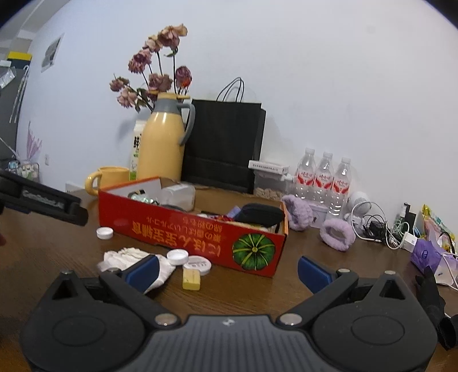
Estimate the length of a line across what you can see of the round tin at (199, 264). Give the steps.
Physical span ≈ 3.5 cm
Opposite edges: (187, 260), (210, 269)
Apparent span = √((210 − 187)² + (269 − 260)²) = 25 px
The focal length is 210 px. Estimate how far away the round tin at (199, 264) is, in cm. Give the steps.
Depth = focal length × physical span / apparent span = 210 × 3.5 / 25 = 29.4 cm
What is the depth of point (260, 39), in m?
0.618
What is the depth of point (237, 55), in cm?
66.1
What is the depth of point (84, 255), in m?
0.250
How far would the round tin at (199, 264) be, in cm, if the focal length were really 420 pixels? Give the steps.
Depth = focal length × physical span / apparent span = 420 × 3.5 / 25 = 58.8 cm
